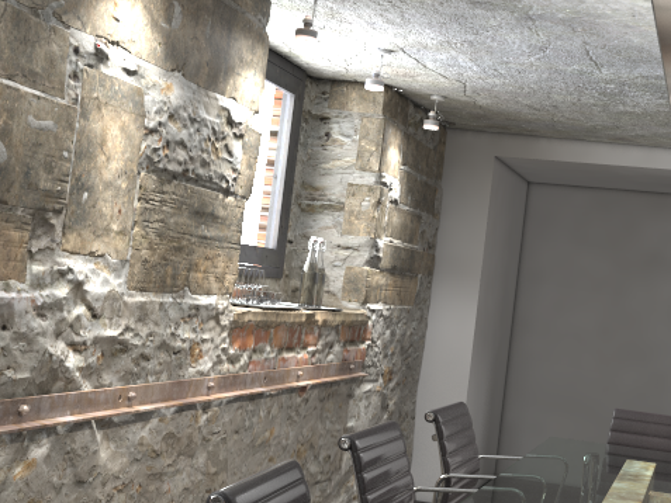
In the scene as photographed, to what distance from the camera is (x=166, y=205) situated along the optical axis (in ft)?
12.2

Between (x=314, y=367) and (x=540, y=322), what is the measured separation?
353cm

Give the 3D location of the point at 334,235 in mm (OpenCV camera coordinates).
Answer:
(-3, -76, 5914)

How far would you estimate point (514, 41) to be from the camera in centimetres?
453

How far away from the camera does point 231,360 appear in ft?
14.1

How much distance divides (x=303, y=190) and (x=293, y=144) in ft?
0.95

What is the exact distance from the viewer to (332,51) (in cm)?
523

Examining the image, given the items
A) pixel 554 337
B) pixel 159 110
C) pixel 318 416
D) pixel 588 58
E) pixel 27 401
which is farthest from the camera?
pixel 554 337

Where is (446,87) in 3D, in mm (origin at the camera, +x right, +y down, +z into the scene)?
(516, -761, 5771)

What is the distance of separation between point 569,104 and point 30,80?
11.0ft

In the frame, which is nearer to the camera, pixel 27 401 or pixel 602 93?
pixel 27 401

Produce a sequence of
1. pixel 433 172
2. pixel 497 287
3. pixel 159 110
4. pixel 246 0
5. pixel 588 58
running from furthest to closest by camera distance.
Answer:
pixel 497 287, pixel 433 172, pixel 588 58, pixel 246 0, pixel 159 110

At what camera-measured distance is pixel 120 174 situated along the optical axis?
11.2ft

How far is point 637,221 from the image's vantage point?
8167 mm

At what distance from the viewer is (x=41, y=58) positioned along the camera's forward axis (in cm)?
299

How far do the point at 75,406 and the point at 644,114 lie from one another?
11.4ft

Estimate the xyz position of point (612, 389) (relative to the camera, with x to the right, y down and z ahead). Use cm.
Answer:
(184, 92, 816)

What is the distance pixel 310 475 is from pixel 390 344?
49.2 inches

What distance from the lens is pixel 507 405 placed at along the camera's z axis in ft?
27.4

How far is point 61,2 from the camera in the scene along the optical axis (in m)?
3.04

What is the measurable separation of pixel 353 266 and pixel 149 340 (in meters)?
2.31

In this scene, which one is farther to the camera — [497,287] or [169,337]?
[497,287]
